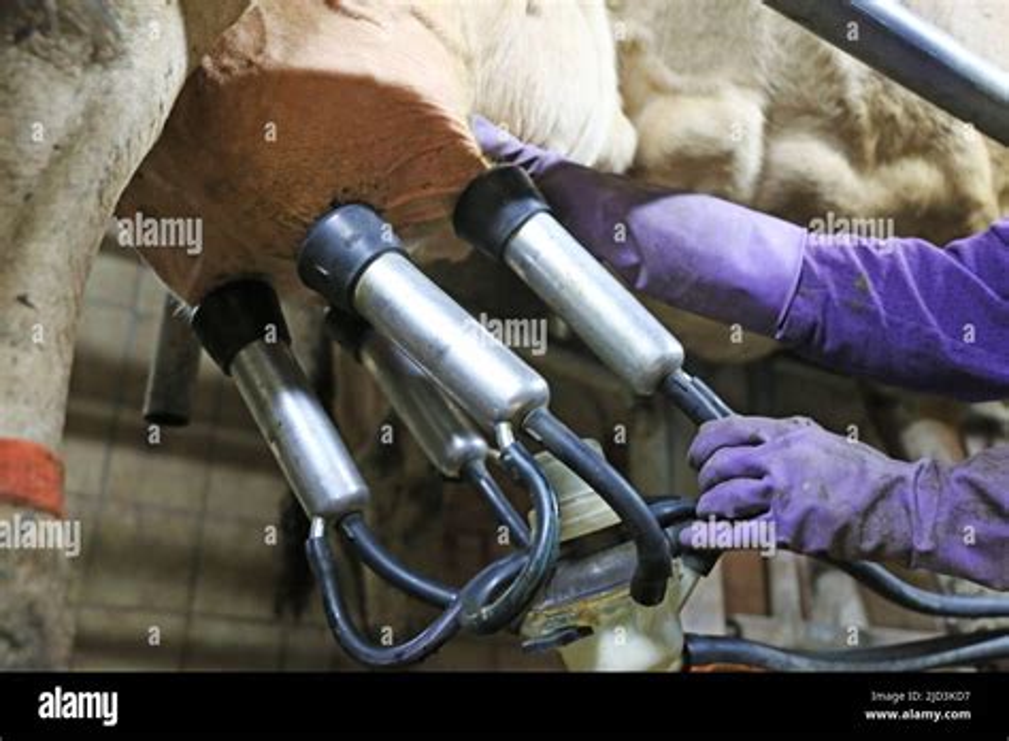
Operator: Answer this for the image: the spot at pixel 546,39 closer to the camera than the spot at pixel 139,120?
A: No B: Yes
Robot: A
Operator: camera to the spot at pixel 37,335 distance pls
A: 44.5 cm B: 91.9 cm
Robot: B
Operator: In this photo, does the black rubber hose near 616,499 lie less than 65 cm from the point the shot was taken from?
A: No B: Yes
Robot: A
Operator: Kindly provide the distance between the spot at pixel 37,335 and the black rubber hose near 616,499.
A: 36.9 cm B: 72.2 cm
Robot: A
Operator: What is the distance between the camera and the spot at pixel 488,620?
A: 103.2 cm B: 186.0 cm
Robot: A
